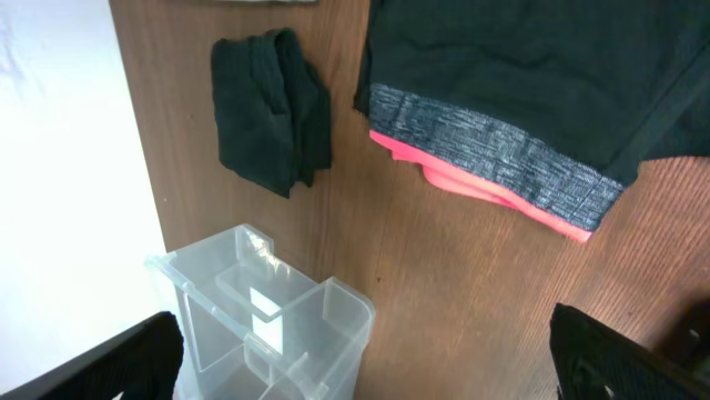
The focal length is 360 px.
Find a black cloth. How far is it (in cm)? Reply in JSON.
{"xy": [270, 93], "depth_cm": 34.7}
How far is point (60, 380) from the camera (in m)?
0.061
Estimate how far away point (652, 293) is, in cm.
24.8
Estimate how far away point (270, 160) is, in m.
0.385
